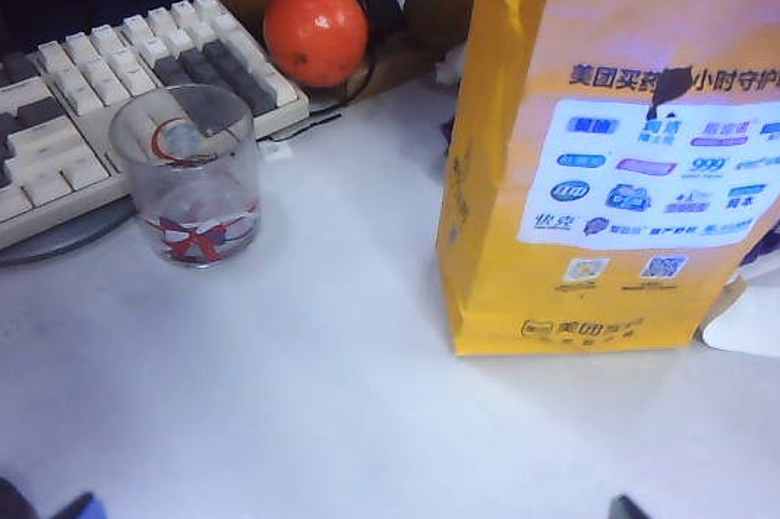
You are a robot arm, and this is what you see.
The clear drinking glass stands nine centimetres high.
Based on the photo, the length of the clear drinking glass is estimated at eleven centimetres.
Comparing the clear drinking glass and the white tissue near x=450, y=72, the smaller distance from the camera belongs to the clear drinking glass.
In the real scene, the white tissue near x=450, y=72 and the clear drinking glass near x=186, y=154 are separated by twenty-four centimetres, point to point.
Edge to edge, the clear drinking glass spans seven centimetres.
